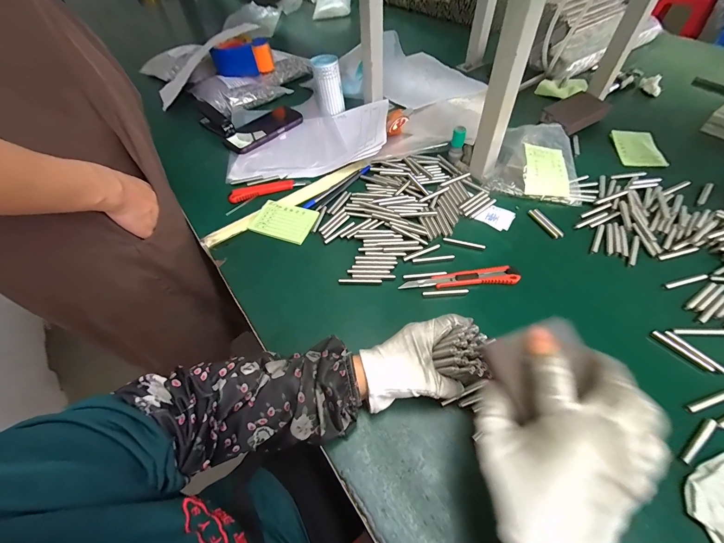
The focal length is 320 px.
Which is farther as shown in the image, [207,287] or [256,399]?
[207,287]

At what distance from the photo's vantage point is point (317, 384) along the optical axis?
11.72 inches

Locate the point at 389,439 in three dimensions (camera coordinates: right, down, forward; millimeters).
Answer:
(27, 169, 323)

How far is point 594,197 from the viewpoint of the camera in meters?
0.502

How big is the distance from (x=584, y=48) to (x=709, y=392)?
817 mm

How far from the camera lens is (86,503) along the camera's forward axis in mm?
180

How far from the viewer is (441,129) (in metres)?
0.630

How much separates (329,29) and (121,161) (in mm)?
1099

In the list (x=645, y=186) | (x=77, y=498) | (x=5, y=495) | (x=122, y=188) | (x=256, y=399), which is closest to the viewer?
(x=5, y=495)

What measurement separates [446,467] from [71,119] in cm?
60.8

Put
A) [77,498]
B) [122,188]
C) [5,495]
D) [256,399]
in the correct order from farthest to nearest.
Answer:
1. [122,188]
2. [256,399]
3. [77,498]
4. [5,495]

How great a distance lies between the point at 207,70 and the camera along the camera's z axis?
0.792 meters

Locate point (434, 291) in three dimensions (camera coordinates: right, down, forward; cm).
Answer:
(9.5, 2.6, 41.9)

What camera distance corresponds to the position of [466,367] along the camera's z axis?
0.964 ft

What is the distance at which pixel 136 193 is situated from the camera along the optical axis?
43.2 cm

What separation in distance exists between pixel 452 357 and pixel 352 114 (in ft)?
1.941

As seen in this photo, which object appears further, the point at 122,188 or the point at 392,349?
the point at 122,188

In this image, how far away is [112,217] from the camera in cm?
42.5

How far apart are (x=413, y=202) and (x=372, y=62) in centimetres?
32.8

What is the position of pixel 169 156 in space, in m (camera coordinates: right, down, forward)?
(-0.449, -0.267, 0.747)

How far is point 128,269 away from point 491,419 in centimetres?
55.9

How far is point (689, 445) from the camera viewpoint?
0.302m
